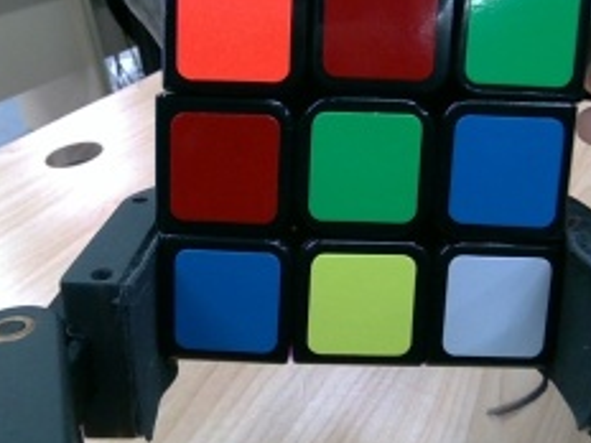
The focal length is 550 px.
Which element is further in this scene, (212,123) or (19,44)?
(19,44)

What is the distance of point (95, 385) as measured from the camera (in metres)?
0.07

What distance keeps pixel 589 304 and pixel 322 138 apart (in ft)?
0.15

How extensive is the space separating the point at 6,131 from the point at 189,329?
1849mm

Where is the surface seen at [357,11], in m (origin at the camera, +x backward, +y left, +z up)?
(-0.077, -0.009, 0.029)

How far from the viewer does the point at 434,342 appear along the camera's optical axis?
86 millimetres

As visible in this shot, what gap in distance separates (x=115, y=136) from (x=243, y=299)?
1.498 ft

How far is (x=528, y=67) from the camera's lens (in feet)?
0.26

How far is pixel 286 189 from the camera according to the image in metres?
0.08

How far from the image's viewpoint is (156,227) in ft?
0.29

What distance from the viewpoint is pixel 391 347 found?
3.41 inches

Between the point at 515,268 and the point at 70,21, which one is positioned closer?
the point at 515,268

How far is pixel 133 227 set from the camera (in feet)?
0.29

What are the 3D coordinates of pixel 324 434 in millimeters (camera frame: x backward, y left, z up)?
(-226, -12, -87)

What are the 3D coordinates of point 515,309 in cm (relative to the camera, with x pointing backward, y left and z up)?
(-8.5, -3.4, -1.3)

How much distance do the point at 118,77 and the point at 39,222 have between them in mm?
1697

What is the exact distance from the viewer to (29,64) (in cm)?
167.6

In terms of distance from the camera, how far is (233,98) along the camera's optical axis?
3.15 inches

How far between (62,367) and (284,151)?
0.04 metres

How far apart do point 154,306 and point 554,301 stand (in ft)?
0.20

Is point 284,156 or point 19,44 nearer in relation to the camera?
point 284,156
